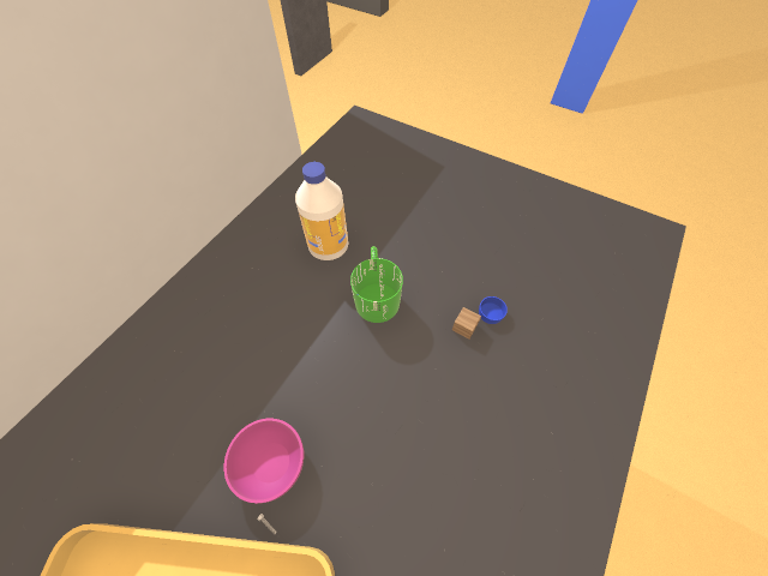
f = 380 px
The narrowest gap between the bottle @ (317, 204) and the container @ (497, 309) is 237mm.
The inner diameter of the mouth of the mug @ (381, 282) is 71mm.
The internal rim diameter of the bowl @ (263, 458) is 85mm.
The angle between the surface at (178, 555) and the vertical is 90°.
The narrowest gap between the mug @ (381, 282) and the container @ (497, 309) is 119mm.
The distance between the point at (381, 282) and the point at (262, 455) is 292mm.
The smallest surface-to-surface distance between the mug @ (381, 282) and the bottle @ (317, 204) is 52mm.
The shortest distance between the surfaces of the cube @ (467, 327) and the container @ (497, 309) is 9mm.
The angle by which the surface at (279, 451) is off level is 2°.
